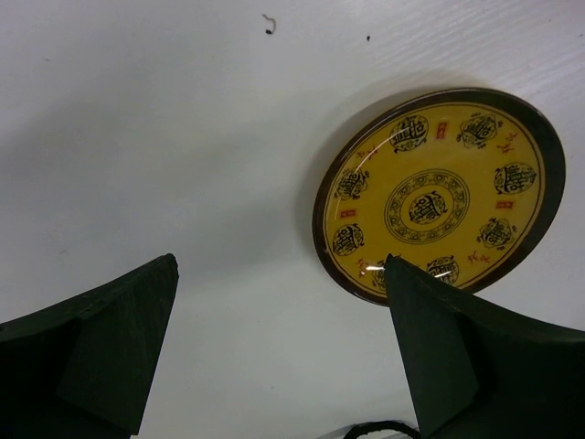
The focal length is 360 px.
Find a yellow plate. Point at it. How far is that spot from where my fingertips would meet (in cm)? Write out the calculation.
Where the fingertips would meet: pixel (279, 264), depth ≈ 14.9 cm
Yellow plate: pixel (450, 183), depth ≈ 22.0 cm
Forward = object depth - fingertip depth = 22.0 - 14.9 = 7.1 cm
Right of the fingertips ≈ 10.2 cm
Down from the fingertips ≈ -4.1 cm
Distance = √(forward² + right² + down²) = √(7.1² + 10.2² + (-4.1)²) = 13.1 cm
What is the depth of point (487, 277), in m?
0.247
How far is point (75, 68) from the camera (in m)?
0.177
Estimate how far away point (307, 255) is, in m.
0.246
